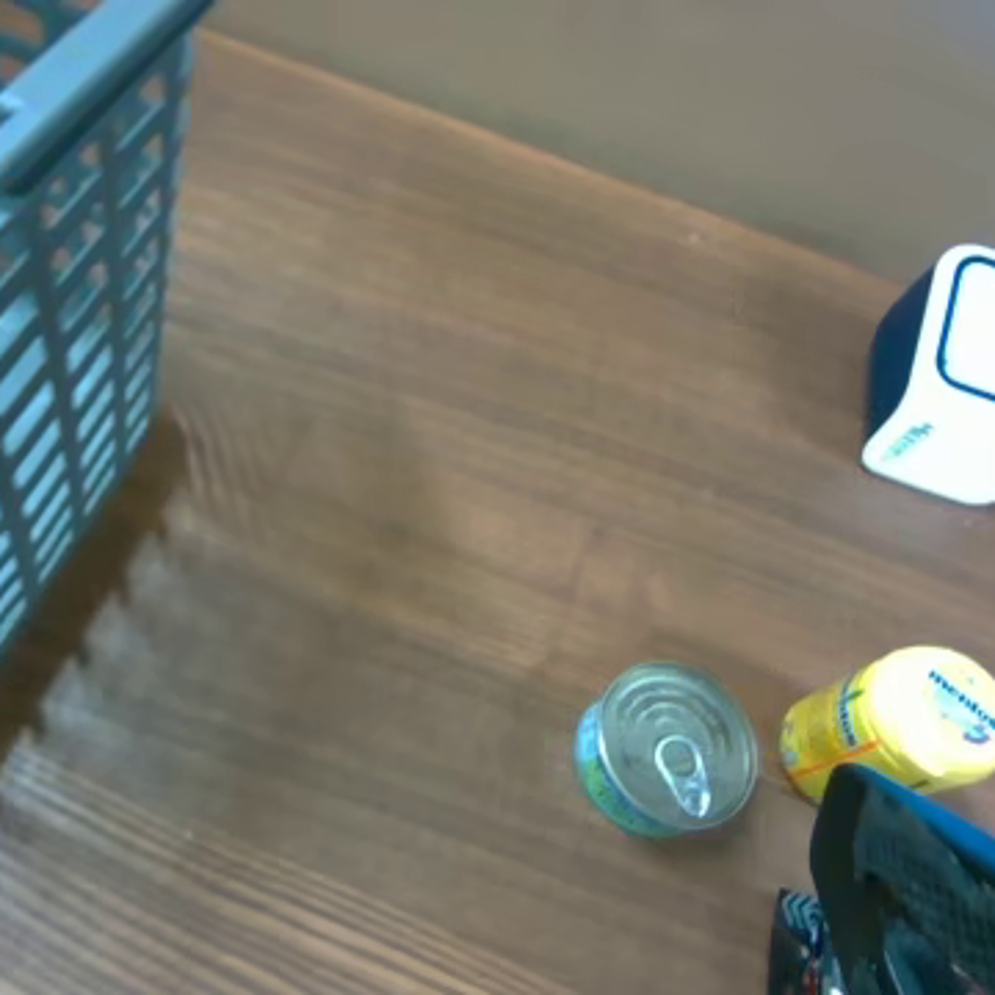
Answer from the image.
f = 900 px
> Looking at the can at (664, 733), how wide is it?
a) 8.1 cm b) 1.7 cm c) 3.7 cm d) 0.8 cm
a)
